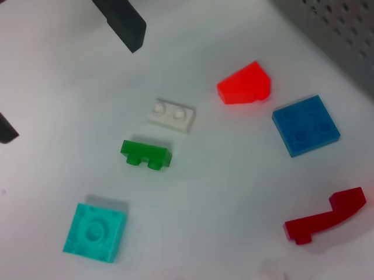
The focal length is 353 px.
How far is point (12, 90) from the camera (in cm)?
28.6
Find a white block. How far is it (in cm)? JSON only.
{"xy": [171, 114], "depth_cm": 24.5}
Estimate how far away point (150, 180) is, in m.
0.24
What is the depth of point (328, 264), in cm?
20.4
